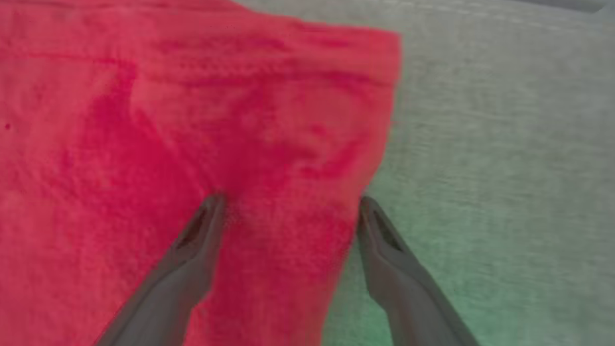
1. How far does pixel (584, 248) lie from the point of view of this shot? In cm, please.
12.5
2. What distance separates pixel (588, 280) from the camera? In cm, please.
12.5
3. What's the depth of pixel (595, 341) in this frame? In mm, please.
125
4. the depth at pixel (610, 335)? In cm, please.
12.5
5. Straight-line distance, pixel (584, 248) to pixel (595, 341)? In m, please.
0.033
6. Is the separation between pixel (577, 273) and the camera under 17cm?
yes
